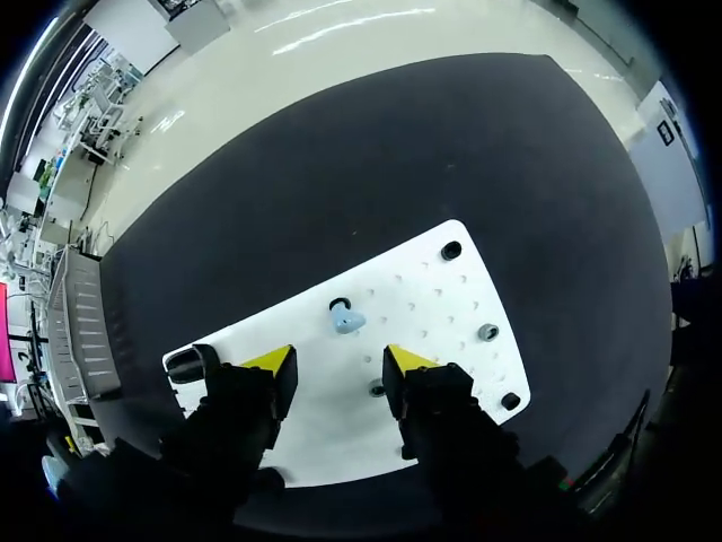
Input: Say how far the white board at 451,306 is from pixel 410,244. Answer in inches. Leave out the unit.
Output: 2.0
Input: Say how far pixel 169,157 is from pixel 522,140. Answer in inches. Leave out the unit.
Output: 16.4
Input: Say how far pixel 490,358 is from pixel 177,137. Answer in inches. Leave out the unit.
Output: 16.9
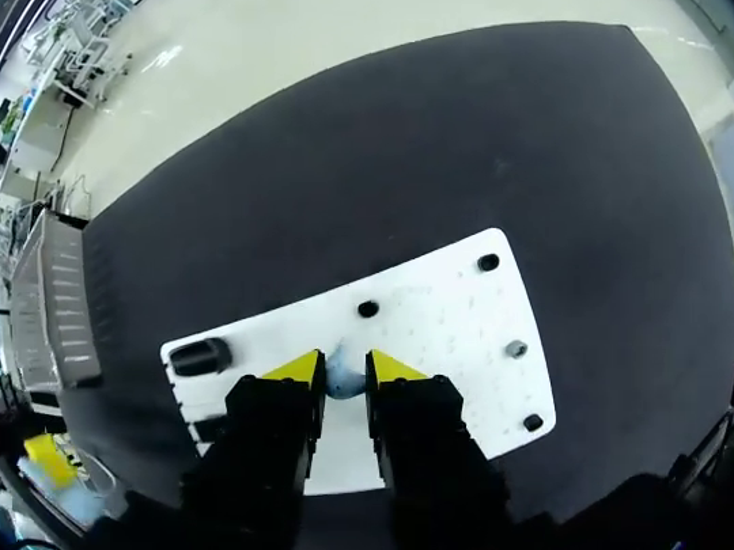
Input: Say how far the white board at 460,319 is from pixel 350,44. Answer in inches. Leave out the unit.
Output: 10.2
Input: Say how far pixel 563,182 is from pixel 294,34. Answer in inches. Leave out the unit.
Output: 11.7
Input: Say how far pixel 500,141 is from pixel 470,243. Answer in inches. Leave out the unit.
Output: 3.4
